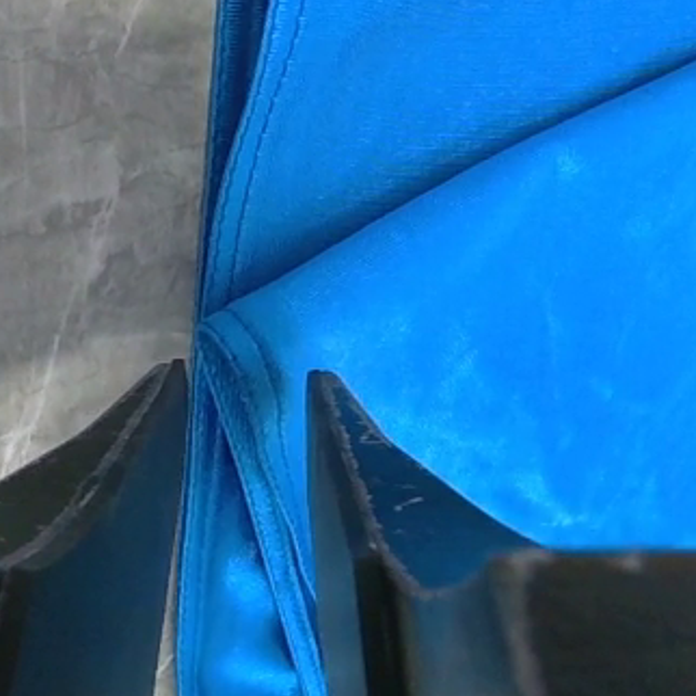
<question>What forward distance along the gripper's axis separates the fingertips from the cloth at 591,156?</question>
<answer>6.0 centimetres</answer>
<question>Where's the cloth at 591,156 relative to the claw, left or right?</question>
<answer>right</answer>
